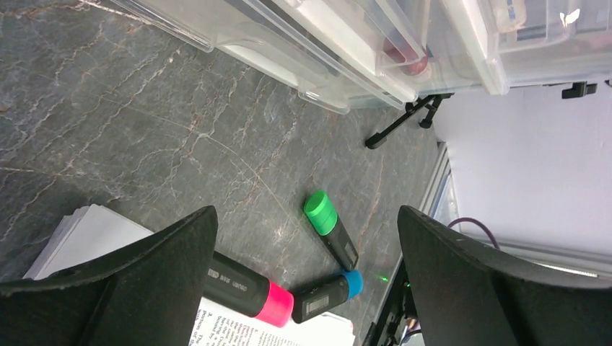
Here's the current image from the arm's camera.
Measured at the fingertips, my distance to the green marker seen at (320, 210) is 0.116 m.
